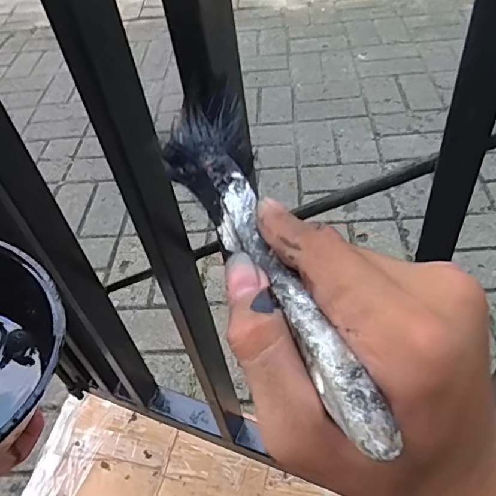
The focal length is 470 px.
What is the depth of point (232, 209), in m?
0.162
